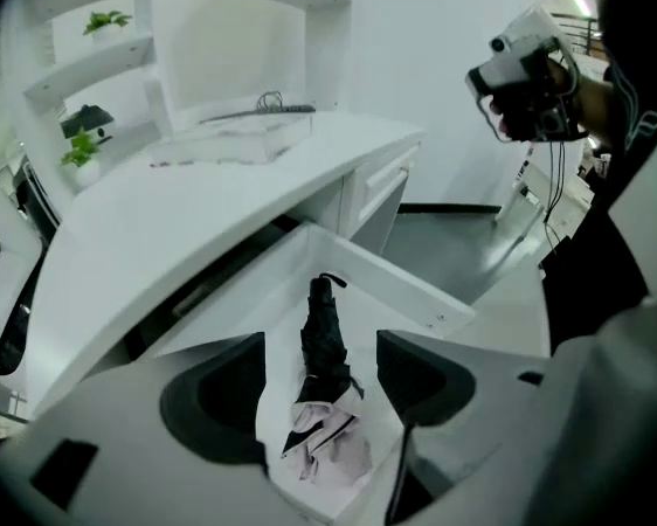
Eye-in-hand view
- the drawer @ (409, 290) vs the surface at (177, 325) depth delta: 7.8 cm
- proximity winner the surface at (367, 296) vs the surface at (346, 89): The surface at (367, 296)
- distance from camera to the surface at (249, 293): 24.7 cm
- the surface at (278, 412) distance from lens: 19.4 cm
- the surface at (354, 272) distance from viewpoint: 30.1 cm
